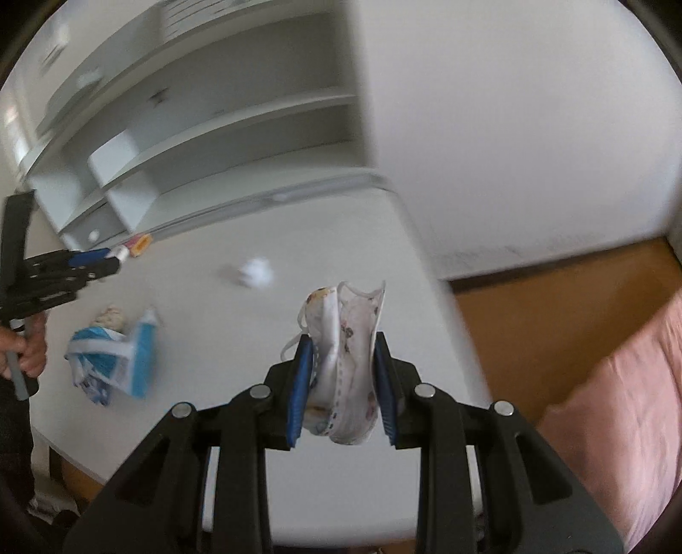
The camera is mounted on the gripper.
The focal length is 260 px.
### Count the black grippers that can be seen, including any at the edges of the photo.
Two

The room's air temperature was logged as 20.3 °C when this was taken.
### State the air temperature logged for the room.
The room's air temperature was logged as 20.3 °C.

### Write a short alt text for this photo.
A black gripper holds a patterned cloth-like item above a white table with a few scattered objects and a shelf at the back.

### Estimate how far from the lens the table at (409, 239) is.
10.7 in

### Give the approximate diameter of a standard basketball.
About 24 cm

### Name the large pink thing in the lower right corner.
Pink fabric, perhaps bedding or a cushion

